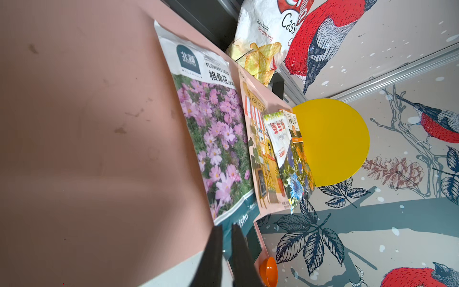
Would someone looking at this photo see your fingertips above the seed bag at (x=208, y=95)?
No.
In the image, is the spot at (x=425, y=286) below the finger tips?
Yes.
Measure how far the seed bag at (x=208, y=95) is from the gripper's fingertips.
I'd put it at 4.1 in.
